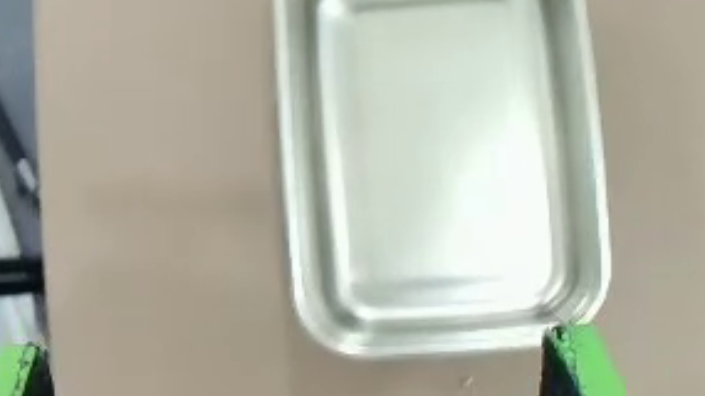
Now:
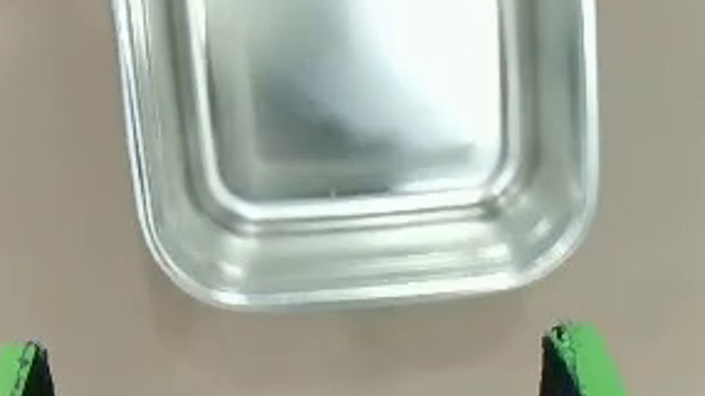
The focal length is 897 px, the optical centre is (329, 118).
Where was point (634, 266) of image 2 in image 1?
[656, 361]
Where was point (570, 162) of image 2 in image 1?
[592, 262]
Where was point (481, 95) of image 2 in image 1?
[534, 232]
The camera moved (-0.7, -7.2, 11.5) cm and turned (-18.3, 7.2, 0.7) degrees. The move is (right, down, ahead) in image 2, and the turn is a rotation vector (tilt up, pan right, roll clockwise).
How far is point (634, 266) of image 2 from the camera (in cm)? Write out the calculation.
Match in image 1: (656, 361)
Lens distortion: too large to triangulate
Depth ≈ 30.4 cm
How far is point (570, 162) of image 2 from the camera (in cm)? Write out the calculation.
Match in image 1: (592, 262)
Lens distortion: too large to triangulate
Depth ≈ 25.5 cm
